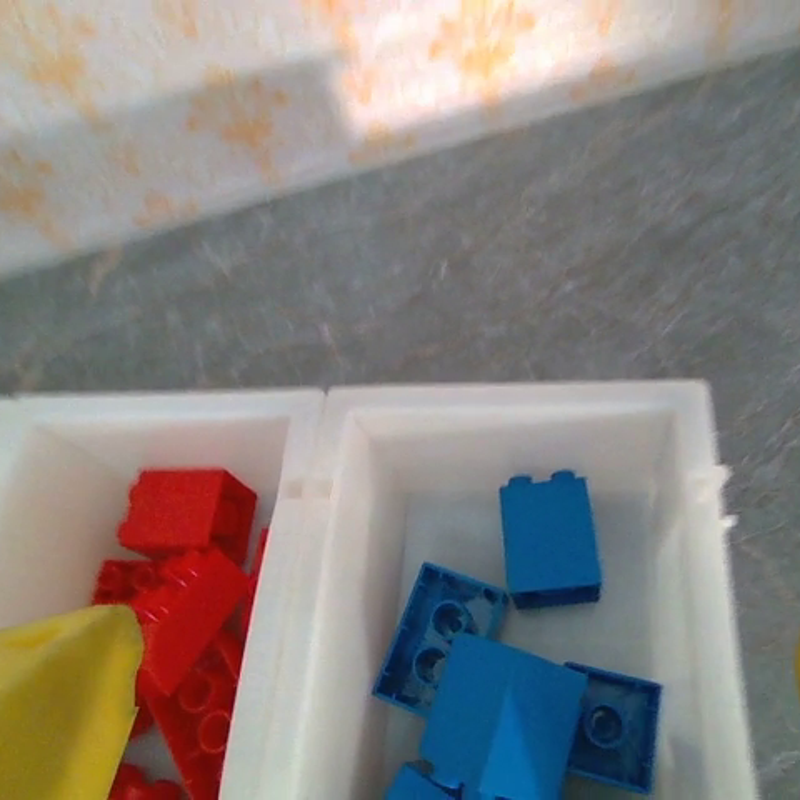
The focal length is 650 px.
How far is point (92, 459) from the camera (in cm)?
25.1
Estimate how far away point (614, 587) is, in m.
0.24
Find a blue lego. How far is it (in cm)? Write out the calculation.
Position in the image: (449, 604)
Edge pixels: (415, 712), (467, 577)
Size in the image = sqrt((467 - 415)^2 + (712 - 577)^2) = 145 px
Actual size ≈ 4.8 cm
Depth = focal length * actual size / size in the image = 650 * 4.8 / 145 = 21.5 cm
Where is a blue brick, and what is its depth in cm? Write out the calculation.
Position in the image: (615, 740)
Edge pixels: (577, 725), (655, 731)
Size in the image = sqrt((655 - 577)^2 + (731 - 725)^2) = 78 px
Actual size ≈ 2.4 cm
Depth = focal length * actual size / size in the image = 650 * 2.4 / 78 = 20.0 cm
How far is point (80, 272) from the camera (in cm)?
37.8
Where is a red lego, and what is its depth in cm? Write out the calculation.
Position in the image: (182, 509)
Edge pixels: (129, 508), (251, 519)
Size in the image = sqrt((251 - 129)^2 + (519 - 508)^2) = 122 px
Actual size ≈ 4.7 cm
Depth = focal length * actual size / size in the image = 650 * 4.7 / 122 = 25.0 cm
